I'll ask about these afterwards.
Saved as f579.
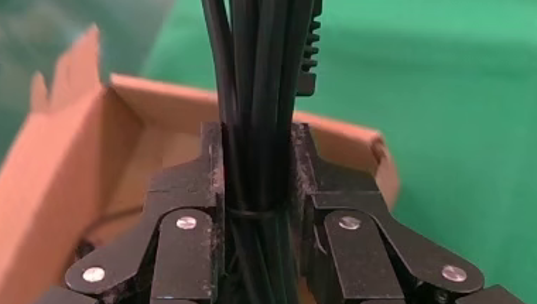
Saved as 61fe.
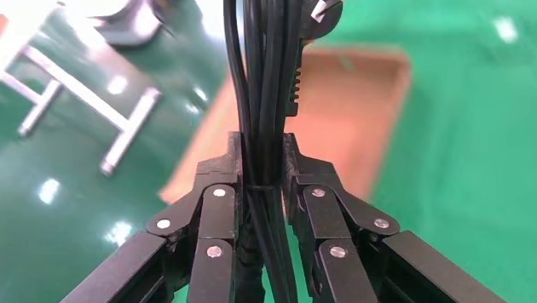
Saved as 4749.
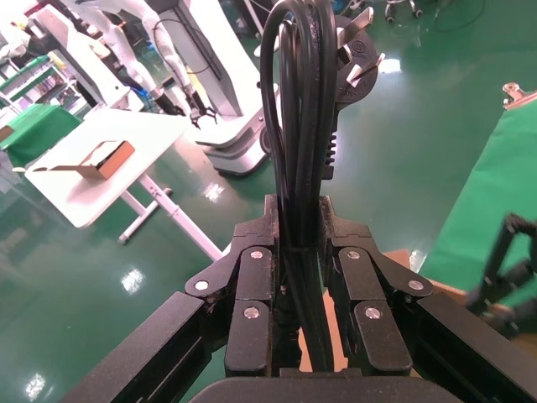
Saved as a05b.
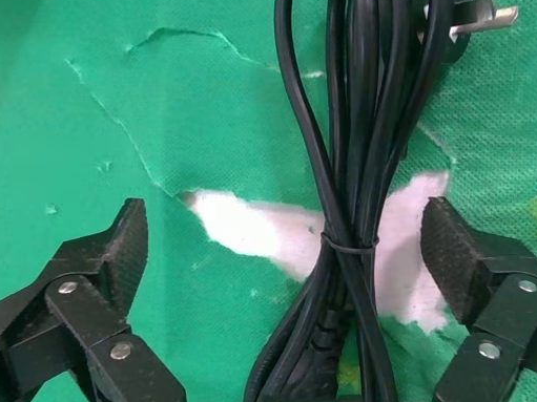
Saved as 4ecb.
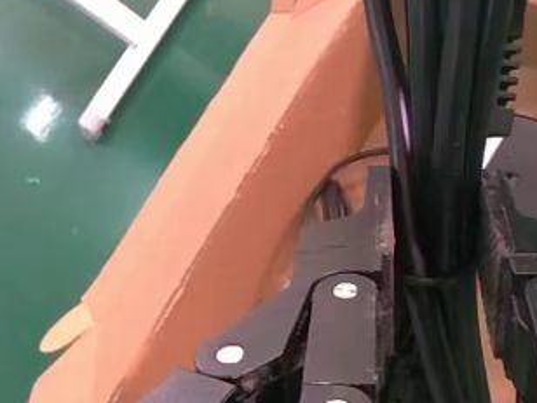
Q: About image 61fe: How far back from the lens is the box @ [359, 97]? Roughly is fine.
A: 21 inches
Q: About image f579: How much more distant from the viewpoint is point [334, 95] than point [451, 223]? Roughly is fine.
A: 2 inches
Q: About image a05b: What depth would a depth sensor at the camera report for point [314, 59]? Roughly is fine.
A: 7 inches
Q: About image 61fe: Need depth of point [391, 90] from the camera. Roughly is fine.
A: 20 inches
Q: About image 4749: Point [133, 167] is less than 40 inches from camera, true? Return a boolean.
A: false
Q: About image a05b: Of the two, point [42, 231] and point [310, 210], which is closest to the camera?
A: point [310, 210]
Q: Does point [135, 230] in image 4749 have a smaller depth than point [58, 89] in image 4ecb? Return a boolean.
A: false
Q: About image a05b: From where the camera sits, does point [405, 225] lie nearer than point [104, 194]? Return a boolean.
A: true
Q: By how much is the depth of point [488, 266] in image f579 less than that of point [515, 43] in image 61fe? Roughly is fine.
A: 7 inches
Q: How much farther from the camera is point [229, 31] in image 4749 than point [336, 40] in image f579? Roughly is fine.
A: 69 inches
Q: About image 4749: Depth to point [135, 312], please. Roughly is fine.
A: 77 inches
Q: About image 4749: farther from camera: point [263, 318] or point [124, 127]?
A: point [124, 127]
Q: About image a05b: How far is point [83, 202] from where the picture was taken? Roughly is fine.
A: 9 inches
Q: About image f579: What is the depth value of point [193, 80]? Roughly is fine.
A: 16 inches
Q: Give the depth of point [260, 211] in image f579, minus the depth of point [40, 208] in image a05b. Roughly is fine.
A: -3 inches
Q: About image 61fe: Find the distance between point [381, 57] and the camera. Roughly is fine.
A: 19 inches
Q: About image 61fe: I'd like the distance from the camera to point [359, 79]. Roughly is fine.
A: 21 inches
